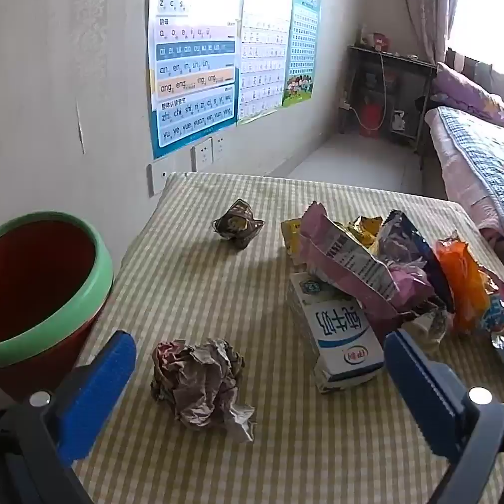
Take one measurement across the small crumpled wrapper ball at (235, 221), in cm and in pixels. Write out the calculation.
Real span ≈ 4.5 cm
Endpoints: (226, 211), (252, 239)
Apparent span = √((252 − 226)² + (239 − 211)²) = 38 px
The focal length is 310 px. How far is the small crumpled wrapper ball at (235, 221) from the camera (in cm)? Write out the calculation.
Distance = focal length × real span / apparent span = 310 × 4.5 / 38 = 36.7 cm
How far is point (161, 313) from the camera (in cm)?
28.2
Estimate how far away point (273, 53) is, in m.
1.02
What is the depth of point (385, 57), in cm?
196.3
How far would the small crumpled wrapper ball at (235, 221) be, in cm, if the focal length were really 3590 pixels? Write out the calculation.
Distance = focal length × real span / apparent span = 3590 × 4.5 / 38 = 425.1 cm
